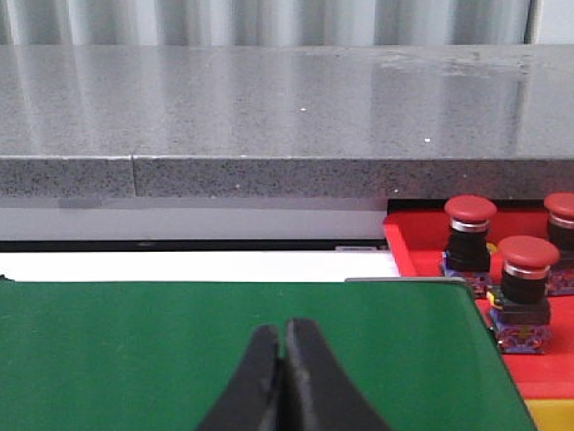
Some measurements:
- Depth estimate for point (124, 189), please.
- 54.4 centimetres
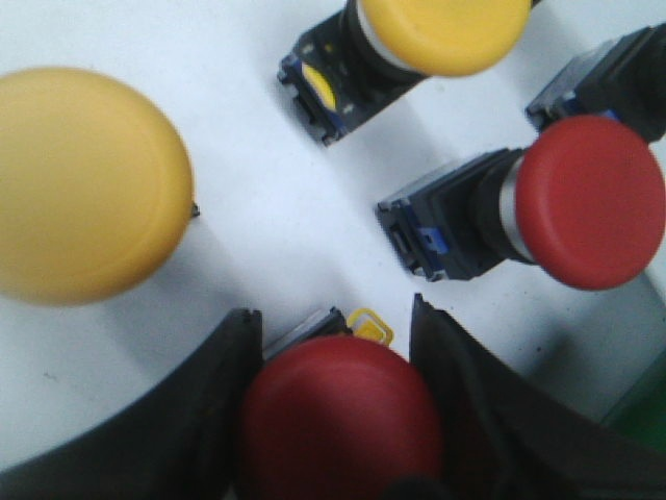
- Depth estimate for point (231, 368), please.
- 9.7 centimetres
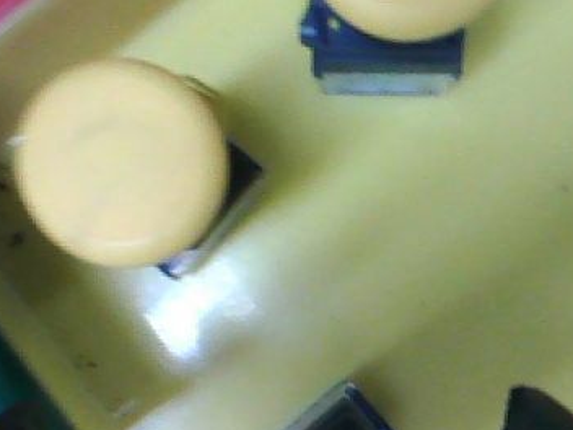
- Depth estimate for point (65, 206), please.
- 14.4 centimetres
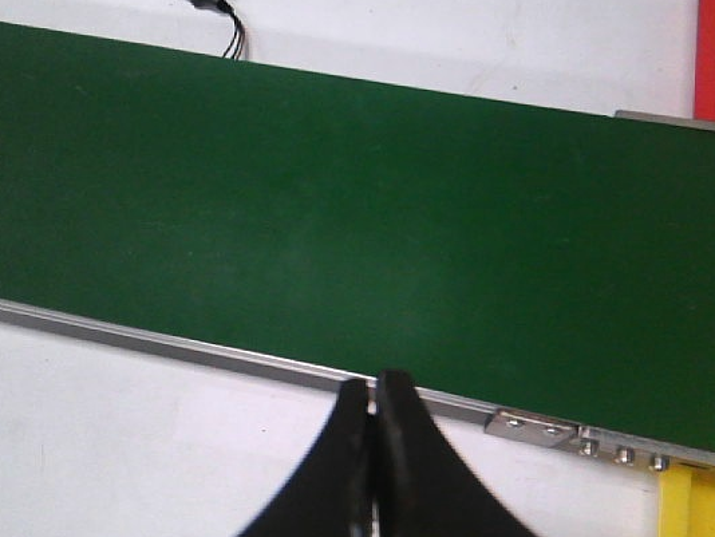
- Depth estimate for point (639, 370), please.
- 28.0 centimetres
